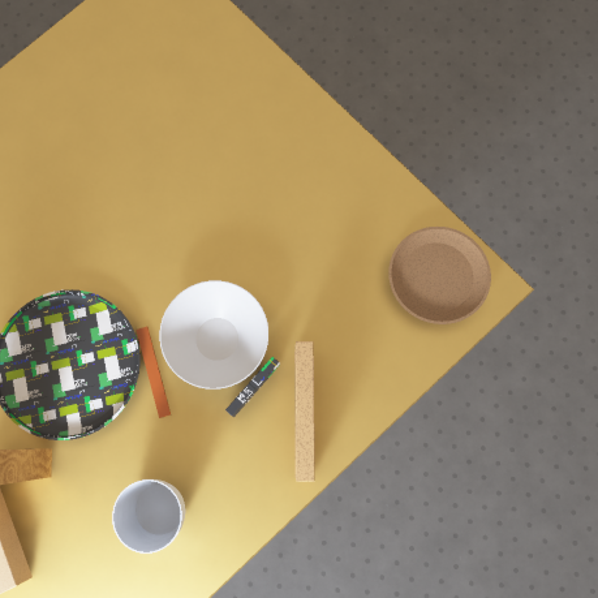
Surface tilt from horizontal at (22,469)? About 90 degrees.
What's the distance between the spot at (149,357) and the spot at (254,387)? About 6.1 in.
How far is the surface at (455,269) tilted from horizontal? About 0 degrees.
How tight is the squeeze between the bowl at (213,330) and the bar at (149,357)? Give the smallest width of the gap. About 1.5 in.
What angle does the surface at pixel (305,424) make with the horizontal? About 0 degrees.
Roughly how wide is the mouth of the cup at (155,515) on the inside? About 3.1 in.
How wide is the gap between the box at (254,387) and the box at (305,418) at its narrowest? About 0.8 in.
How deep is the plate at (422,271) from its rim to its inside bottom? About 0.5 in.
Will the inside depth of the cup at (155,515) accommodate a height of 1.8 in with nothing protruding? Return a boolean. True
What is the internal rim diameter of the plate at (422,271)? About 5.0 in.
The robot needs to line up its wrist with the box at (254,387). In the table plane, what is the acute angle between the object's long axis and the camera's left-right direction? About 49 degrees.
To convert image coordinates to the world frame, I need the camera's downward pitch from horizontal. About 78 degrees.
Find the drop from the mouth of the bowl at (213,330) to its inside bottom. About 1.7 in.
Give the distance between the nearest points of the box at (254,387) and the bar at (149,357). About 3.0 in.
